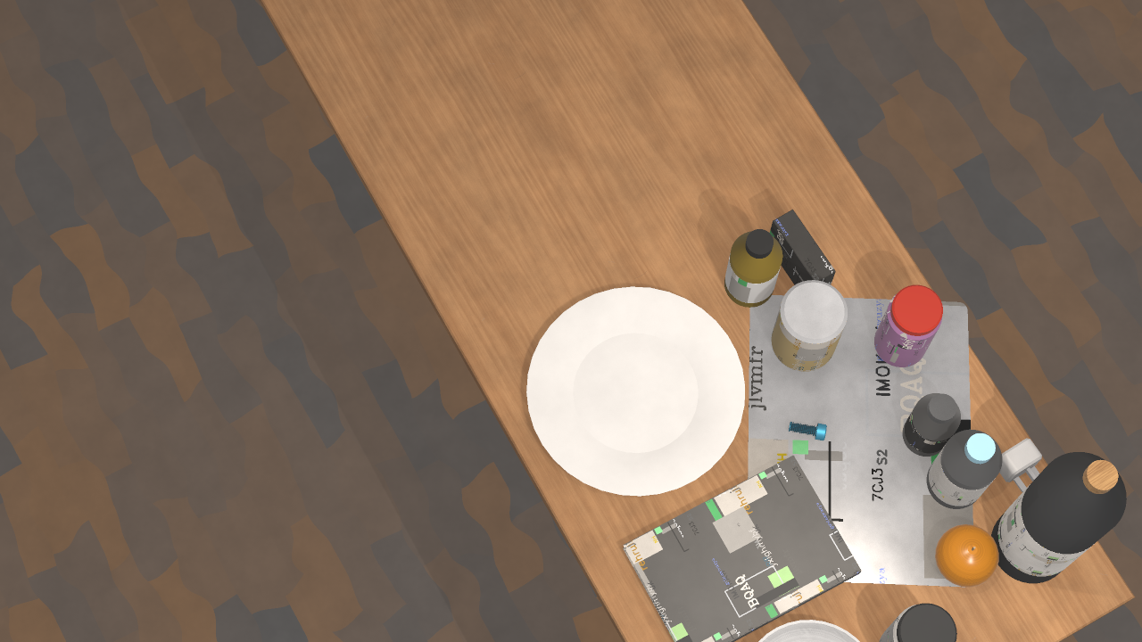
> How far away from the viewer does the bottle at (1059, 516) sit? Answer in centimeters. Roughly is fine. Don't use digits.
One hundred ninety-two centimetres.
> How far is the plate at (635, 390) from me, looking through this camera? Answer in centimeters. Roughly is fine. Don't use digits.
Two hundred twenty-one centimetres.
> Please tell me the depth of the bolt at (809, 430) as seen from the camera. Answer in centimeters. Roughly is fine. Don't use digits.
Two hundred nineteen centimetres.
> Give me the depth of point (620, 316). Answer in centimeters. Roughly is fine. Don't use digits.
Two hundred twenty-three centimetres.
